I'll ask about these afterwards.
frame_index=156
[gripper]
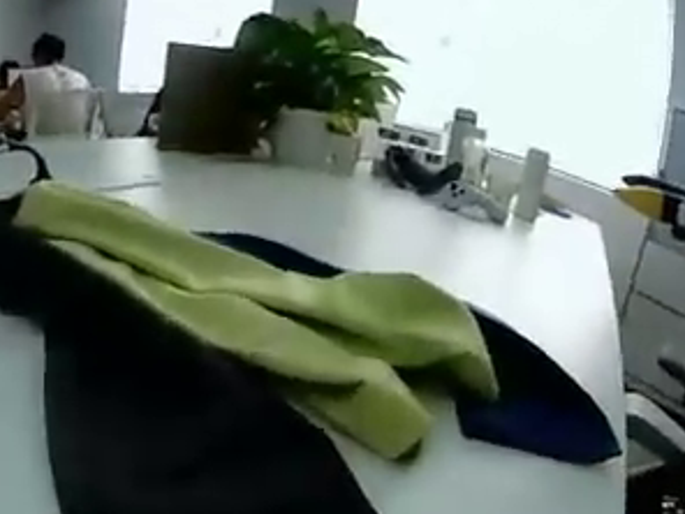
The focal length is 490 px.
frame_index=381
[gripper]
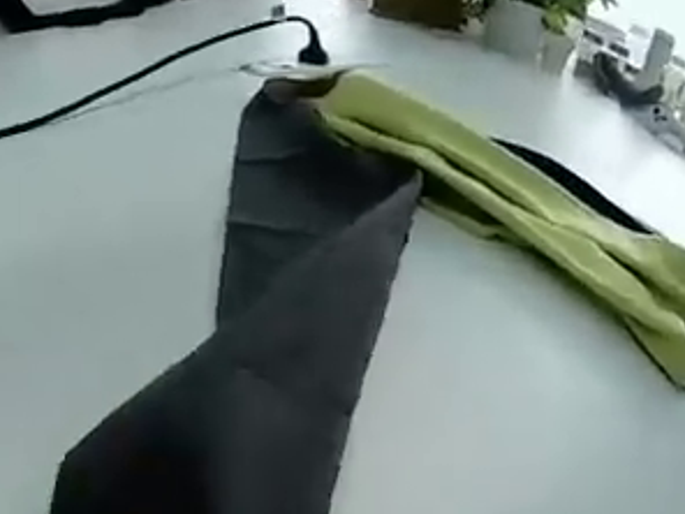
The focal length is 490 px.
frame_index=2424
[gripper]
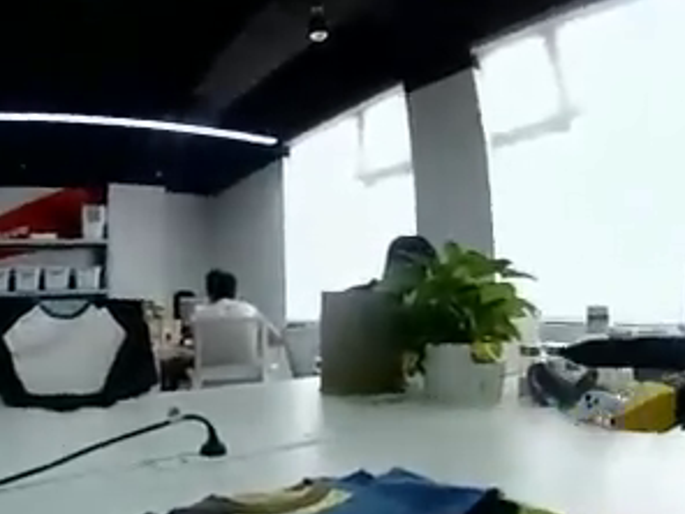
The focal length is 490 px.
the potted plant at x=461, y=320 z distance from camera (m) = 1.062
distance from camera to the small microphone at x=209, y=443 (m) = 0.608
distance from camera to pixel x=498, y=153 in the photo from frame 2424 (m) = 2.953
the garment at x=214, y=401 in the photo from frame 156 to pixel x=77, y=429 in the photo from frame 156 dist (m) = 0.053
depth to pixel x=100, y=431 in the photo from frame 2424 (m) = 0.707
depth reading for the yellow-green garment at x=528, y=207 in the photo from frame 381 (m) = 0.313
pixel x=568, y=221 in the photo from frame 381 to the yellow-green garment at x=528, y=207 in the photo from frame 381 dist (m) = 0.029
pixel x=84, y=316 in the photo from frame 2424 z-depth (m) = 1.147
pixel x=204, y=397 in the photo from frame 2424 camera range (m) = 1.094
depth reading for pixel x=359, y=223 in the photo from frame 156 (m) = 0.596
